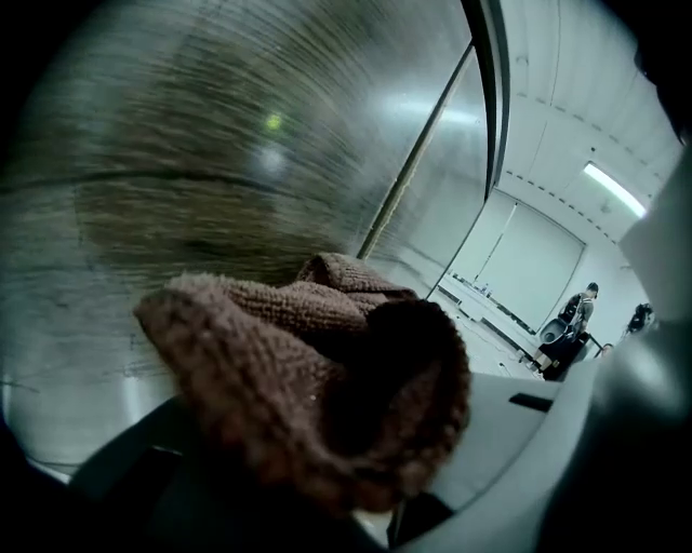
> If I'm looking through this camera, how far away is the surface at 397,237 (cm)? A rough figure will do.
12 cm
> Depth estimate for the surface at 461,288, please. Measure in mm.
2834 mm
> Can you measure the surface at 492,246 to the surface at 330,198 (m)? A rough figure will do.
3.79 m
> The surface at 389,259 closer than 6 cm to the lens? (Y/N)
N
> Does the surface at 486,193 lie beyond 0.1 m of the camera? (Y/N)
Y
